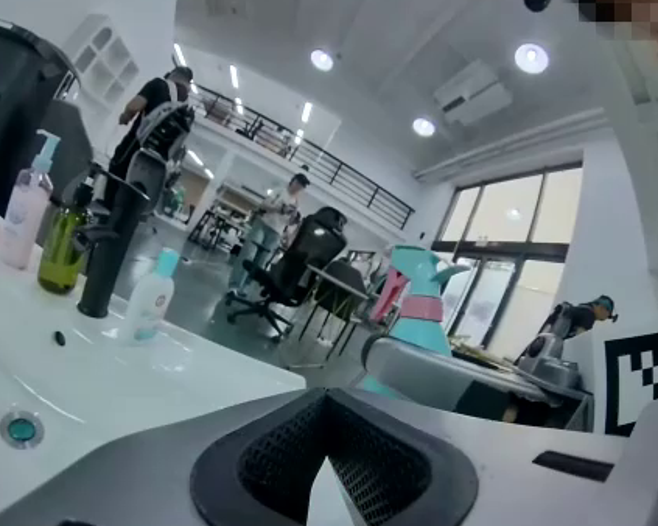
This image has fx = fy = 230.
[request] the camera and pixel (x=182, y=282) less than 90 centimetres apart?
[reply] No.
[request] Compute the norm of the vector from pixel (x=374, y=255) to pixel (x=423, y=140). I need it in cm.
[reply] 343.5 centimetres.
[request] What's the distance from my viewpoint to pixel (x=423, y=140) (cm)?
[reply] 575.3 centimetres.
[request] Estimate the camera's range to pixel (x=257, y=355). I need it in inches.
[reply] 54.4 inches.
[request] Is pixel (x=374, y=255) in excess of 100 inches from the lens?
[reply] Yes.
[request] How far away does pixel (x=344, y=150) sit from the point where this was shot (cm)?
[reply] 614.4 centimetres.
